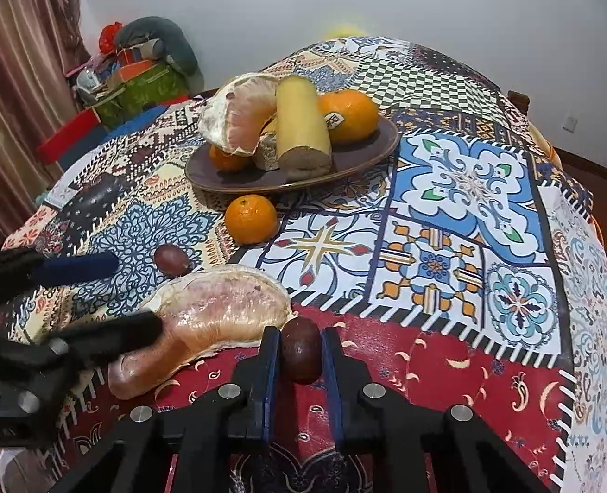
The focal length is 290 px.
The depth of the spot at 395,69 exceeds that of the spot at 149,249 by 24 cm.
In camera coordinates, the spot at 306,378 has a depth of 11 cm.
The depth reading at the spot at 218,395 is 7 cm.
